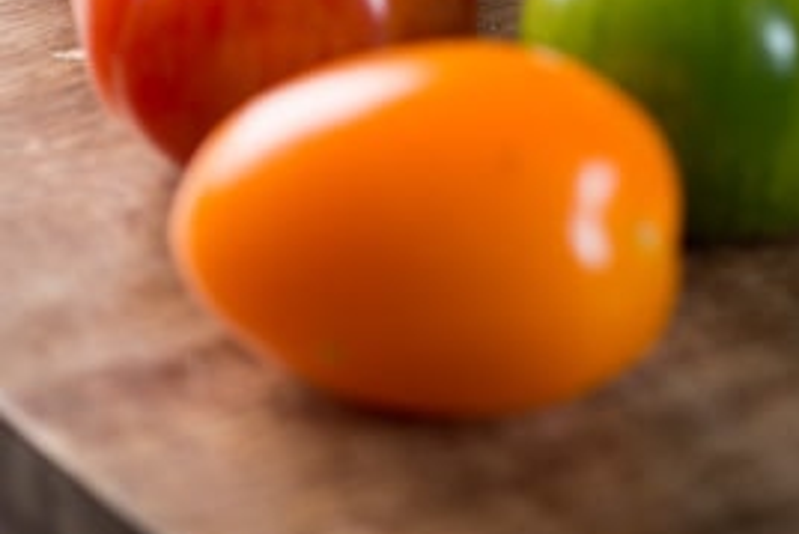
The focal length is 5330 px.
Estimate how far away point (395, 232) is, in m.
0.755
